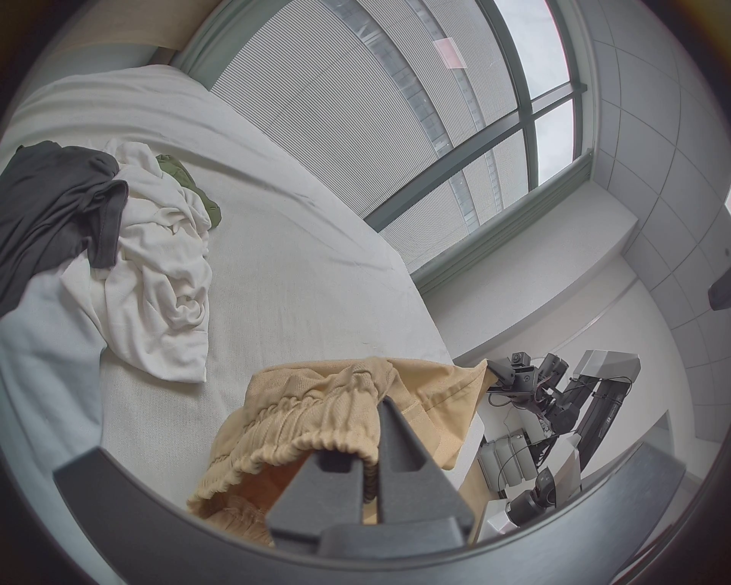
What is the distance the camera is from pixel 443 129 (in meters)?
1.074

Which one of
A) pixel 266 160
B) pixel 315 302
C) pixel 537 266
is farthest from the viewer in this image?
pixel 537 266

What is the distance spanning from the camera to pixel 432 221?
62.47 inches

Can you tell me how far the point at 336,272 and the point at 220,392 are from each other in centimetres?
40.3

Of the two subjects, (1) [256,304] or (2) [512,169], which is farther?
(2) [512,169]

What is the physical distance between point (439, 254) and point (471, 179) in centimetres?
75.3

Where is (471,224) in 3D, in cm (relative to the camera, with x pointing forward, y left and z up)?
(172.2, -104.3, 66.4)

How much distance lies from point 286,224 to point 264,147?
1.605ft

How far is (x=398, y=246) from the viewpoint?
1.718 metres

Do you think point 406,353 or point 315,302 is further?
point 406,353

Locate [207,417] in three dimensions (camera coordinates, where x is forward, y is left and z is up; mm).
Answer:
(140, 154, -122)

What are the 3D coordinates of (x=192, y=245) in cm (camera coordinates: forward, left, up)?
(18.2, 20.1, 5.5)

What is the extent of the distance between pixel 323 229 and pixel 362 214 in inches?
37.48

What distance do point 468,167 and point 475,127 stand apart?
0.321 m

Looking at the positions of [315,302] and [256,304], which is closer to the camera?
[256,304]

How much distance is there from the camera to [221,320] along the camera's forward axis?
21.2cm

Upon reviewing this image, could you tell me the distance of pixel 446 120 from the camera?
101.8 cm

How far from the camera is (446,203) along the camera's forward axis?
1477 millimetres

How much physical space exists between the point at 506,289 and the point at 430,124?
65.42 inches

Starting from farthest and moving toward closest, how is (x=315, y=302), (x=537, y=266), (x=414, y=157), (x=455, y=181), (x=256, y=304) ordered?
1. (x=537, y=266)
2. (x=455, y=181)
3. (x=414, y=157)
4. (x=315, y=302)
5. (x=256, y=304)

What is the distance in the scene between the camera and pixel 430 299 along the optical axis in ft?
7.229

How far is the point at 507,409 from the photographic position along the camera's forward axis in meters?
1.821

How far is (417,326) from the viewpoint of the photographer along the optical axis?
85.8cm
